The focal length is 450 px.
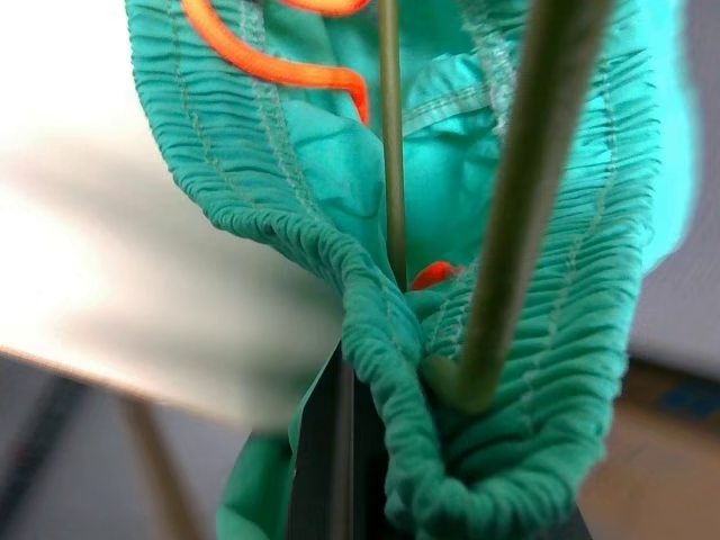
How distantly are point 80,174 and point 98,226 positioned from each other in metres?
0.018

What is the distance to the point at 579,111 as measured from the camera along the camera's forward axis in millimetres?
73

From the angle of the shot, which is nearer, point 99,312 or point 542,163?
point 542,163

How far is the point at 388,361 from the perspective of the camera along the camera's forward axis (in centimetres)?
6.2

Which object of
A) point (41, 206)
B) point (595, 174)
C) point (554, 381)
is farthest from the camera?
point (41, 206)

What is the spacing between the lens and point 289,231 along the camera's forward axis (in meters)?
0.071

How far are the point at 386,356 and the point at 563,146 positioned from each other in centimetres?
4.7

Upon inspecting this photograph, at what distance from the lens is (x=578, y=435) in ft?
0.213

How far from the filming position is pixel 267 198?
0.089m

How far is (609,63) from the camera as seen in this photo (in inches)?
3.78

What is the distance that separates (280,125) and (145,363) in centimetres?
10.9

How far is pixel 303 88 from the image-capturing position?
10.3cm

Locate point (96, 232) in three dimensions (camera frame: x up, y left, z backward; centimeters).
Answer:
(1.3, 8.7, -14.8)

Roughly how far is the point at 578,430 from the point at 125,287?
0.483 feet

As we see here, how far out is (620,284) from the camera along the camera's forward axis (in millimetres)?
69

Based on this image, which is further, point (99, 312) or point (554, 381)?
point (99, 312)

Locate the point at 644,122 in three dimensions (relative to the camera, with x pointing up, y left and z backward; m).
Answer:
(0.033, -0.064, -0.096)

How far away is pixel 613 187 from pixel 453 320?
0.047 metres

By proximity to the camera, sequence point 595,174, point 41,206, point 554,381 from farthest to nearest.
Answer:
point 41,206 > point 595,174 > point 554,381

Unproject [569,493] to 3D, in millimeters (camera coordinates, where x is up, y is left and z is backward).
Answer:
(-31, -30, -61)

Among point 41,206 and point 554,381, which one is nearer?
point 554,381

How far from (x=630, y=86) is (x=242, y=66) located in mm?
86

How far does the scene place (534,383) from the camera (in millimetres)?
64
